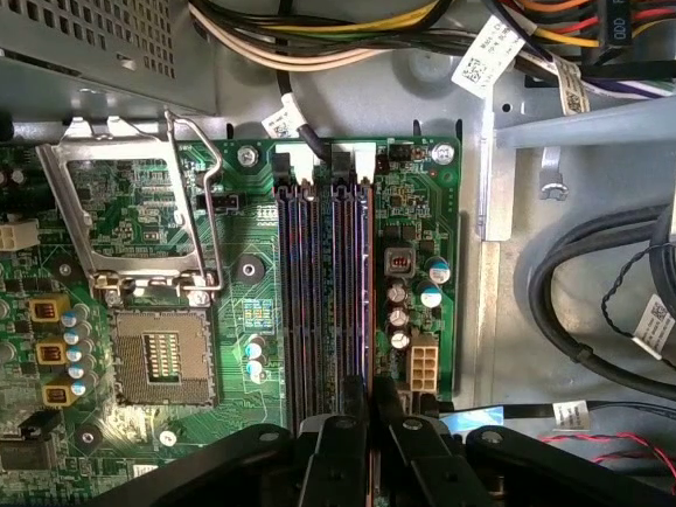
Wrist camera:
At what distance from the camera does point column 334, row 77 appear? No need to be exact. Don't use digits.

Seventeen centimetres

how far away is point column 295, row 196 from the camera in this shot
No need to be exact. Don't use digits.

Sixteen centimetres

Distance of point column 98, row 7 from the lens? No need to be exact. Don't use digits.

Ten centimetres

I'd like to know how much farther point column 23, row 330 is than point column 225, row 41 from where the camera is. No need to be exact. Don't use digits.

Four centimetres

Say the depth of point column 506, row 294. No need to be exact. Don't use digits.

Nineteen centimetres

